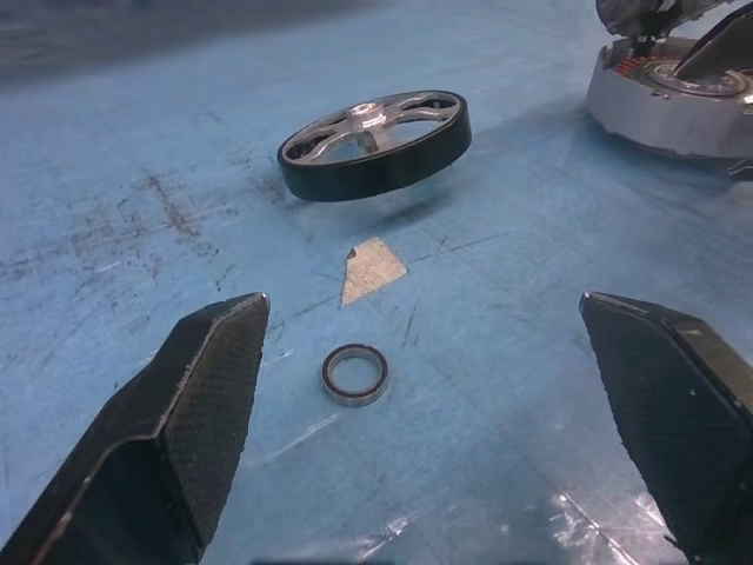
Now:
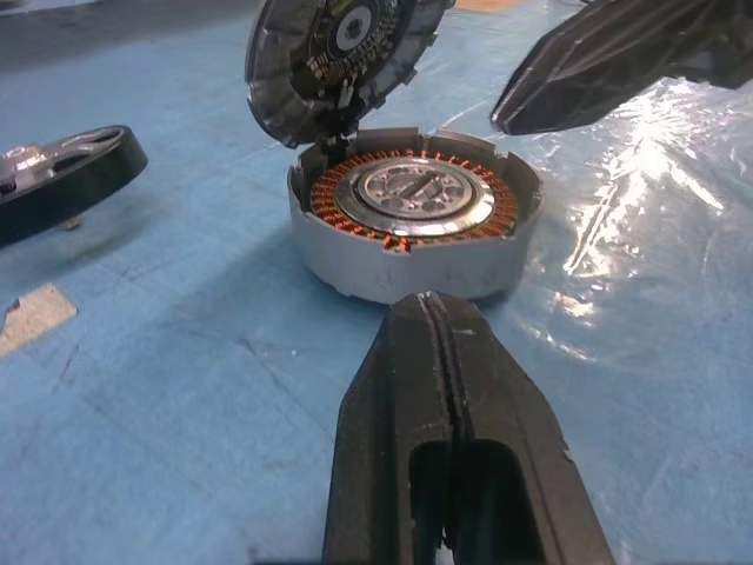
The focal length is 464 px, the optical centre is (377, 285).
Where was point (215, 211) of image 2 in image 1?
[519, 192]
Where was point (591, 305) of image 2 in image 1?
out of view
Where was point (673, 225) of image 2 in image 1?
out of view
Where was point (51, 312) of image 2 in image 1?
[384, 267]
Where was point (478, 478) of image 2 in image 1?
on the gripper
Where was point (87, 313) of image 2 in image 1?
[417, 276]
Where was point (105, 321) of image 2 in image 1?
[435, 288]
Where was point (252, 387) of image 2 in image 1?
[596, 396]
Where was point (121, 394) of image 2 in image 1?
[466, 368]
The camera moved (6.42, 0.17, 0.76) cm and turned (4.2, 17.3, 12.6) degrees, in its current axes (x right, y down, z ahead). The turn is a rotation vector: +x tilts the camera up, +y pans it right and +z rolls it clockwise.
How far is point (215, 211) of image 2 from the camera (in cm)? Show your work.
In image 1: (519, 192)
Lens distortion: small
Without the rotation = (519, 192) rotated by (-4.2, -17.3, -12.6) degrees = (356, 218)
Parallax in x = 356 - 215 = 141 px
Pixels from centre = 356 - 377 = -21 px
Depth = (focal length * move right - pixels from centre * move ahead) / parallax = (464 * 6.42 - (-21) * 0.76) / 141 = (2978.88 - (-15.96)) / 141 = 2994.84 / 141 = 21.2 cm
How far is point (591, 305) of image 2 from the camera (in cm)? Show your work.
In image 1: out of view, so can't triangulate
Depth ≈ 16.6 cm
